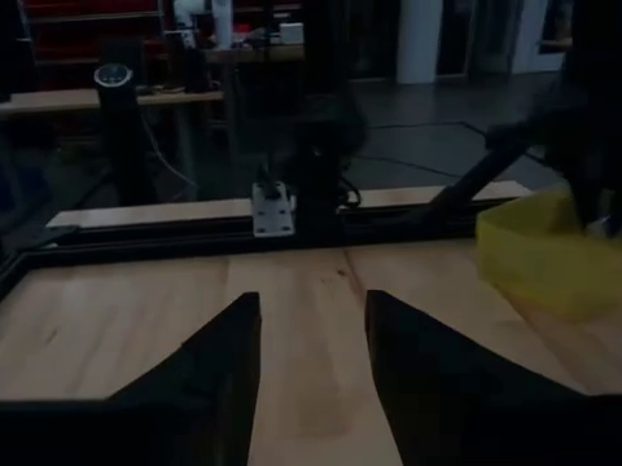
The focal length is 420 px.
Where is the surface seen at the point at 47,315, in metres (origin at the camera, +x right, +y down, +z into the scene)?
(-0.264, 0.082, 0.396)

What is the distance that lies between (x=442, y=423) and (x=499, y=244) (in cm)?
39.0

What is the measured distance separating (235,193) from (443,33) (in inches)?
149.29

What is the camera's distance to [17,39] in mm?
3043

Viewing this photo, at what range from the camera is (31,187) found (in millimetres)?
2866

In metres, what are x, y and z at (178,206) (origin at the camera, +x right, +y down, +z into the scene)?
(-0.205, -0.041, 0.633)

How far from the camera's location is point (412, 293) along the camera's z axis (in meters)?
0.432

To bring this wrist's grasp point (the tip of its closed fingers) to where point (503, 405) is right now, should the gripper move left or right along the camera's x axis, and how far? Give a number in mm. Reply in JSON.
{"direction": "right", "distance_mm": 24}

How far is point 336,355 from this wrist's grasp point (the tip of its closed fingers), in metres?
0.255

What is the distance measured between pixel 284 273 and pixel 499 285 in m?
0.222

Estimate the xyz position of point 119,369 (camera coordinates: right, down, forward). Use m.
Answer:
(-0.158, 0.113, 0.332)

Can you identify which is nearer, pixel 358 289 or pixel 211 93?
pixel 358 289

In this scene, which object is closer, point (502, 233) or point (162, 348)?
point (162, 348)

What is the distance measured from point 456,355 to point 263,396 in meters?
0.266

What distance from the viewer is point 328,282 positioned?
0.449m

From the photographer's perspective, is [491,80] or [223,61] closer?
[223,61]

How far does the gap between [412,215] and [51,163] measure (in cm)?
375.7

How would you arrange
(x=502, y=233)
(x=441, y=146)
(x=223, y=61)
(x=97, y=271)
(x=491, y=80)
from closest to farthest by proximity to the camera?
(x=502, y=233), (x=97, y=271), (x=223, y=61), (x=441, y=146), (x=491, y=80)

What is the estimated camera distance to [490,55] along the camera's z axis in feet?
16.790

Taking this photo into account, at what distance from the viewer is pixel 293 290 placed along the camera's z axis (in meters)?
0.437

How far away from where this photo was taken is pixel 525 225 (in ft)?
1.647

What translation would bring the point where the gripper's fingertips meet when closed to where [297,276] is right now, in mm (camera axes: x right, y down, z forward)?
(-17, 28, 353)

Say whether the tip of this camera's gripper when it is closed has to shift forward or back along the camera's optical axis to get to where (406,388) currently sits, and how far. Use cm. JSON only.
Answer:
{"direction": "back", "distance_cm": 2.9}

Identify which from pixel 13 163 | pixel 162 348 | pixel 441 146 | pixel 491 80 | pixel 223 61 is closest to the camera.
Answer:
pixel 162 348

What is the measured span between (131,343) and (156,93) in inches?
92.77

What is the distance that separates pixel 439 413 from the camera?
0.226ft

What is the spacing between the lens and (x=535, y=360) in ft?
1.140
